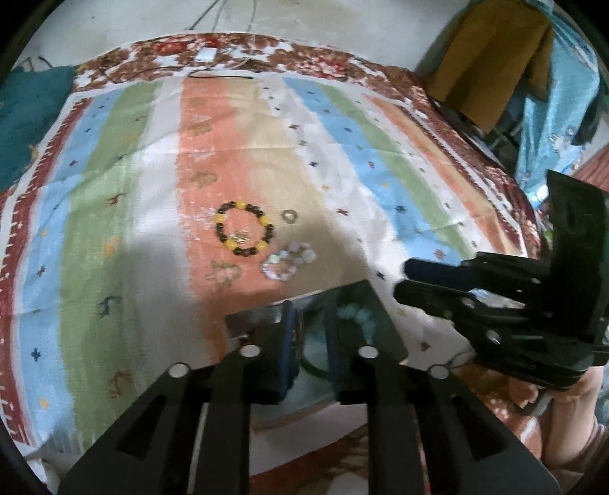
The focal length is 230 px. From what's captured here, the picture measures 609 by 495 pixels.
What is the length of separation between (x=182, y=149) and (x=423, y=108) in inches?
44.30

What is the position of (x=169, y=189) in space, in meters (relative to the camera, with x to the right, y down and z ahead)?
(-0.194, -0.086, 0.277)

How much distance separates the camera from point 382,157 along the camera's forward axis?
1.617 ft

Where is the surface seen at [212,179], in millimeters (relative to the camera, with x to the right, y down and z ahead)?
(-140, -106, 310)

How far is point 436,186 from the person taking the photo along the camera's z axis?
1.712 feet

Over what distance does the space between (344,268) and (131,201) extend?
1.009ft

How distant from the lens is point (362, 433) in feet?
0.54

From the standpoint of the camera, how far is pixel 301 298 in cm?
20.1

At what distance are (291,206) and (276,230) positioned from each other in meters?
0.05

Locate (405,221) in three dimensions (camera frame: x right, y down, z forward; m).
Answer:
(0.174, -0.055, 0.394)

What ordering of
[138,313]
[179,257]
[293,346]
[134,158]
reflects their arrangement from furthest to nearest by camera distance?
[134,158] > [179,257] > [138,313] > [293,346]

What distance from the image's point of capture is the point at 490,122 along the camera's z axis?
0.74 meters

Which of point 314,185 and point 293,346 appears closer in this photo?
point 293,346

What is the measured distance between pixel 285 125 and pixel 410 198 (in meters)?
0.30

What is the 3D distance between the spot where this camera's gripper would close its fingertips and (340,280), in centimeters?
16.5

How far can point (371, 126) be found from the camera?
56.6 centimetres

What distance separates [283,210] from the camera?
0.32 meters

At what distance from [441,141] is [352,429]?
3.337ft

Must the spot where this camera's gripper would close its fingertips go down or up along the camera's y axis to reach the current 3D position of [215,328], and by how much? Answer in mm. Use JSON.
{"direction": "down", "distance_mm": 42}

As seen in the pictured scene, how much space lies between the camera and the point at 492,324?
9.1 centimetres

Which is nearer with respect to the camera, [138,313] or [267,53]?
[138,313]

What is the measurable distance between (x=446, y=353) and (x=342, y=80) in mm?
970

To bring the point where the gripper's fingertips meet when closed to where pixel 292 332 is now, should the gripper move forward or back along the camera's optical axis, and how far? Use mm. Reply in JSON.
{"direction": "back", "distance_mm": 40}

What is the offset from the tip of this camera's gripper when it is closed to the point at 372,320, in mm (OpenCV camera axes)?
(61, 30, 78)

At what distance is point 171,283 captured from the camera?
0.22 meters

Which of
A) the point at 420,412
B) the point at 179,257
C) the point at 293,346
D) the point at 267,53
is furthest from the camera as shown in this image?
the point at 267,53

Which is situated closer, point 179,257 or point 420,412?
point 420,412
